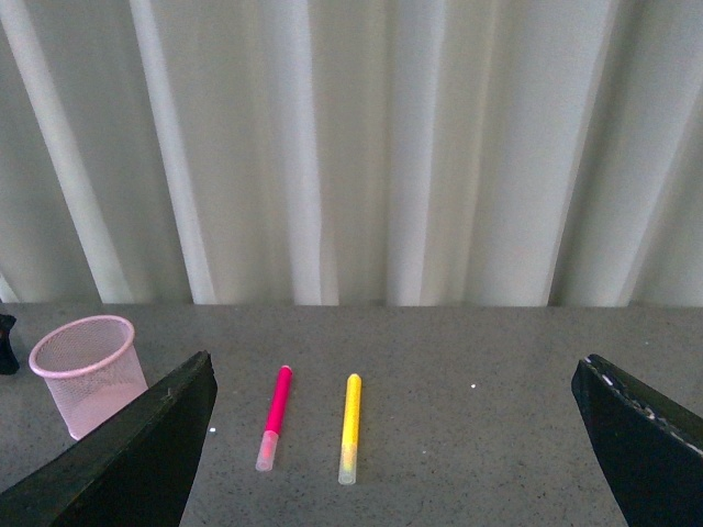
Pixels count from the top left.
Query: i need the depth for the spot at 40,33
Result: Roughly 47.6 centimetres
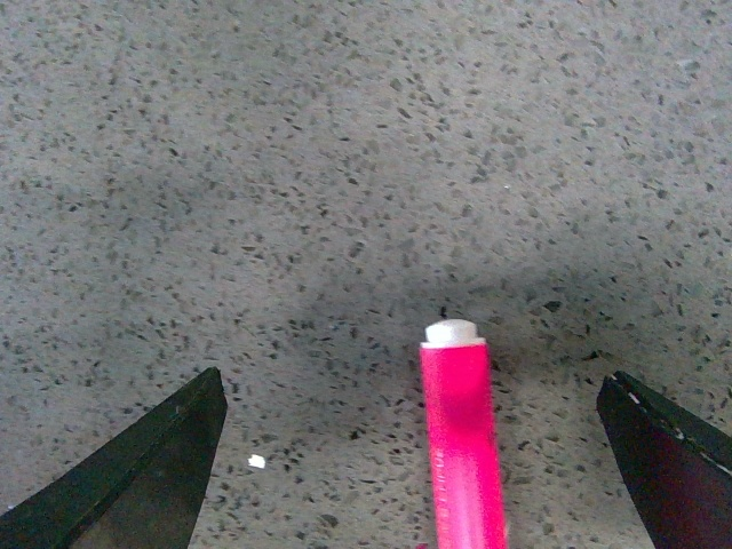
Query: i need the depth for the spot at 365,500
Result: Roughly 11.3 centimetres
